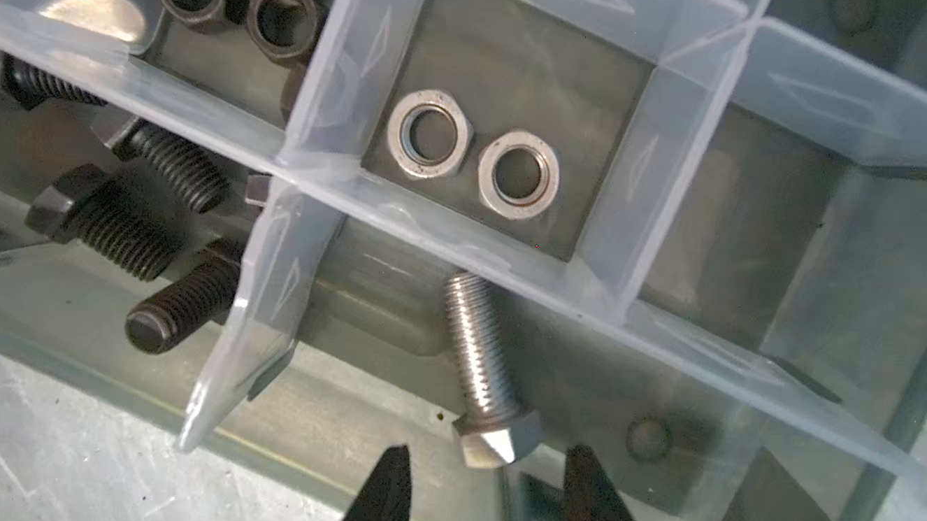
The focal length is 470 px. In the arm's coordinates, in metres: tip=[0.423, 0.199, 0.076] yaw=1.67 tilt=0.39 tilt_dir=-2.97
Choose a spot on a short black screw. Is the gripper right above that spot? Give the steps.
Short black screw: at (177, 310)
Going straight down, the gripper lands at: (486, 370)
Offset right in the picture: about -0.077 m
Offset up in the picture: about 0.023 m
Picture right, in the arm's axes = (cos(yaw), sin(yaw)) = (cos(1.67), sin(1.67)) = (-0.099, 0.995)
Picture up, in the arm's axes = (-sin(yaw), cos(yaw)) = (-0.995, -0.099)
Move = offset right * picture right + offset up * picture up = -0.077 * (-0.099, 0.995) + 0.023 * (-0.995, -0.099) = (-0.015, -0.079) m
Goal = tip + move = (0.423, 0.199) + (-0.015, -0.079) = (0.408, 0.120) m
Length of the move = sqrt((-0.015)^2 + (-0.079)^2) = 0.080 m
Lined up (within 0.02 m)? 0.080 >= 0.02, so no
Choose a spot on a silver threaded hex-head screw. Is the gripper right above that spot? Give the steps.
Silver threaded hex-head screw: at (499, 429)
Going straight down, the gripper lands at: (486, 370)
Offset right in the picture: about 0.005 m
Offset up in the picture: about -0.015 m
Picture right, in the arm's axes = (cos(yaw), sin(yaw)) = (cos(1.67), sin(1.67)) = (-0.099, 0.995)
Picture up, in the arm's axes = (-sin(yaw), cos(yaw)) = (-0.995, -0.099)
Move = offset right * picture right + offset up * picture up = 0.005 * (-0.099, 0.995) + (-0.015) * (-0.995, -0.099) = (0.014, 0.006) m
Goal = tip + move = (0.423, 0.199) + (0.014, 0.006) = (0.437, 0.205) m
Length of the move = sqrt(0.014^2 + 0.006^2) = 0.015 m
Lined up (within 0.02 m)? 0.015 < 0.02, so yes
